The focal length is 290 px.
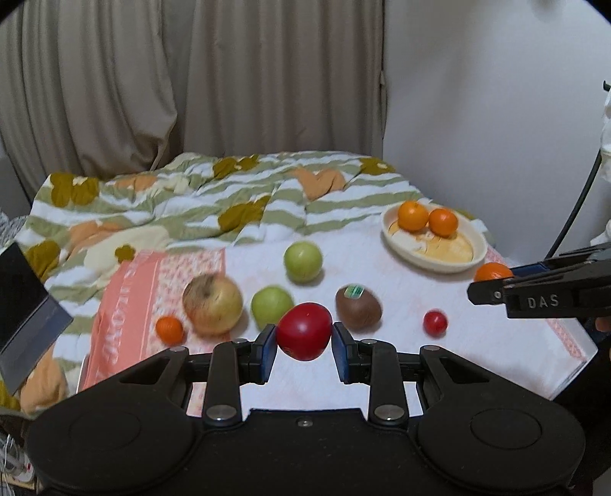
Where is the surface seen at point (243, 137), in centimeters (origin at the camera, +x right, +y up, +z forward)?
(-33.4, 68.9, 139.8)

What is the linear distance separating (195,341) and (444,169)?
3.808 ft

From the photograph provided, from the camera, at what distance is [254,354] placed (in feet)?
0.362

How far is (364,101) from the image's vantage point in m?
1.386

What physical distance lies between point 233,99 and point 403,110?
0.853 m

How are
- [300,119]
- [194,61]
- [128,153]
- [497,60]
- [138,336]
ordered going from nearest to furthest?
[138,336] < [497,60] < [194,61] < [128,153] < [300,119]

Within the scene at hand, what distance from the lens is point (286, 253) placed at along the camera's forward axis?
386 mm

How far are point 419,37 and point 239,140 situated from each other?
1064 millimetres

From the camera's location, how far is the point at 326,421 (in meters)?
0.060

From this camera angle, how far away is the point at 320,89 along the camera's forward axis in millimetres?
1304

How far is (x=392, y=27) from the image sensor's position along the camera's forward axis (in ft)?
3.352

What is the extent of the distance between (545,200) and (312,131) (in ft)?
4.010

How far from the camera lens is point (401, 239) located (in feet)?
1.564

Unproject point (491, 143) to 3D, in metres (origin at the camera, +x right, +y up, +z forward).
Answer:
(0.656, 0.434, 0.791)

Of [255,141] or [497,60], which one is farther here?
[255,141]

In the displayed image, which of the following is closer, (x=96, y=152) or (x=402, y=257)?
(x=402, y=257)

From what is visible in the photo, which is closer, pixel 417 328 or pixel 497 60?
pixel 417 328

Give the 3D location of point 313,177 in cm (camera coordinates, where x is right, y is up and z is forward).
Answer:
(2.8, 33.0, 104.2)

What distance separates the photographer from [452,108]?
90.8 cm

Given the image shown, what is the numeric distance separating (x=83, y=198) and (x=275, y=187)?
2.457ft

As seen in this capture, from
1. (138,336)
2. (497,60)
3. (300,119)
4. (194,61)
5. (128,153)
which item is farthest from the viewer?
(300,119)

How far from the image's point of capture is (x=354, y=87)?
133.7 centimetres

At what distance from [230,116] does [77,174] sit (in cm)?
88.1
